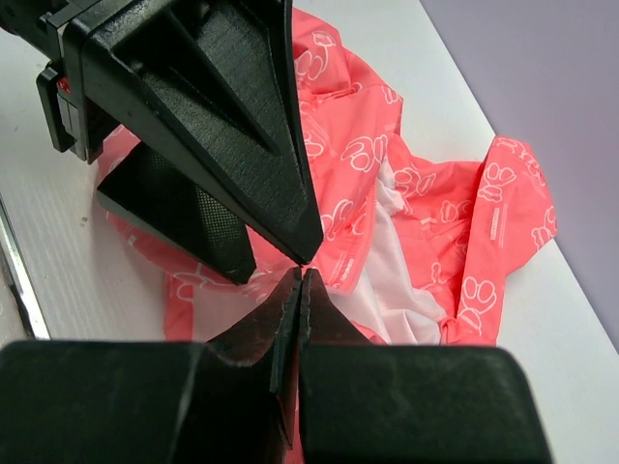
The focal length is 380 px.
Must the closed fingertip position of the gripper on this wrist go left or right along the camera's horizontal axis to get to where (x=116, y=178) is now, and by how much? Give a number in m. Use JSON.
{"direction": "left", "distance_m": 0.082}

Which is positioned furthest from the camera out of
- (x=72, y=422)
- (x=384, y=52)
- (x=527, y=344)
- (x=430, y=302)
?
(x=384, y=52)

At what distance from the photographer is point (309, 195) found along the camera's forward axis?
0.419 feet

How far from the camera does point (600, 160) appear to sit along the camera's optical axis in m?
0.565

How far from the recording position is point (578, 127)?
575 mm

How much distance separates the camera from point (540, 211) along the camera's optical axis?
486 millimetres

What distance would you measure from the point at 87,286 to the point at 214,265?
16.7 cm

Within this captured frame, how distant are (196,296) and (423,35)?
24.06 inches

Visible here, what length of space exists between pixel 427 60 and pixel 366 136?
1.238 ft

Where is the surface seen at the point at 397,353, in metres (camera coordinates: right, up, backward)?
(0.007, -0.011, -0.033)

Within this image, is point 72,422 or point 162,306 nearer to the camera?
point 72,422

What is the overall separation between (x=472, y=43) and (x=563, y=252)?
1.298 ft

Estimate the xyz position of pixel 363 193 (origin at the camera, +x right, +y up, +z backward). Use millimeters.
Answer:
(41, 32, -343)

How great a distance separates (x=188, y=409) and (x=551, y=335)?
24.78 inches

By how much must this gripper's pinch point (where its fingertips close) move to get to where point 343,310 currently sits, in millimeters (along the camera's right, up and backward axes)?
(30, -57, -204)

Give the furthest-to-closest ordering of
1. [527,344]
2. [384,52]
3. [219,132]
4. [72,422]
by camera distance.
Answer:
[384,52] → [527,344] → [219,132] → [72,422]

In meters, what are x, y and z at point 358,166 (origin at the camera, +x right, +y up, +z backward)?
(0.037, 0.056, -0.341)

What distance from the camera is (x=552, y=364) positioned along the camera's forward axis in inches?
20.33

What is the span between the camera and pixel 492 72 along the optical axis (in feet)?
2.138

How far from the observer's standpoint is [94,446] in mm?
29

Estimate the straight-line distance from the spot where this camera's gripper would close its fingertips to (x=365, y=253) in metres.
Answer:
0.180

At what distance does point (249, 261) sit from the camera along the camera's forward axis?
18.2cm

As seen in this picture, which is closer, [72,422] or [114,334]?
[72,422]

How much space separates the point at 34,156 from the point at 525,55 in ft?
2.218

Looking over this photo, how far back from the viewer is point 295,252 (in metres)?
0.125

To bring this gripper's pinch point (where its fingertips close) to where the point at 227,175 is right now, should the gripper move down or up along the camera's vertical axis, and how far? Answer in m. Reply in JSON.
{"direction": "up", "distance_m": 0.034}

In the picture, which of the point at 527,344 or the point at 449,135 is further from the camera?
the point at 449,135
